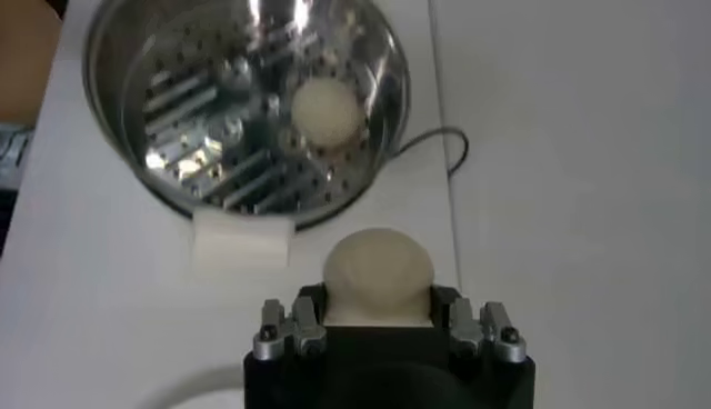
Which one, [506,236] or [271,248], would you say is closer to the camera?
[271,248]

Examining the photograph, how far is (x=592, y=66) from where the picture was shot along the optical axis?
30.08 inches

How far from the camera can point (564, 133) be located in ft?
2.28

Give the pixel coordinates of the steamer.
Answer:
[134,157]

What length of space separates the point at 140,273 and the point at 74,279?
0.07 meters

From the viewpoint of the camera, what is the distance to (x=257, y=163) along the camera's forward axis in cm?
39.0

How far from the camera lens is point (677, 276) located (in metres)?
0.66

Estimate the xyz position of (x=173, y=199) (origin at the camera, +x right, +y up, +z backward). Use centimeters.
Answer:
(-17.6, 0.9, -34.8)

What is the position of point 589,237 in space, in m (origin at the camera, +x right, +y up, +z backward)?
(0.400, -0.049, -0.637)

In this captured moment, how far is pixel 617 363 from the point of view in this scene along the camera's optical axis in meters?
0.58

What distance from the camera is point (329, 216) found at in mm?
370

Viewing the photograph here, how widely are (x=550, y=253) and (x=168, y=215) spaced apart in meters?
0.59

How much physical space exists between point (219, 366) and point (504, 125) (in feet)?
1.95

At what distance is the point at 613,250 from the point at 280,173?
1.956ft

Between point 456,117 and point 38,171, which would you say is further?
point 456,117

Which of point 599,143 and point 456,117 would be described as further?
point 599,143

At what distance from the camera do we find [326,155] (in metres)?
0.41

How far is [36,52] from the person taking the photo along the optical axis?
1.28m
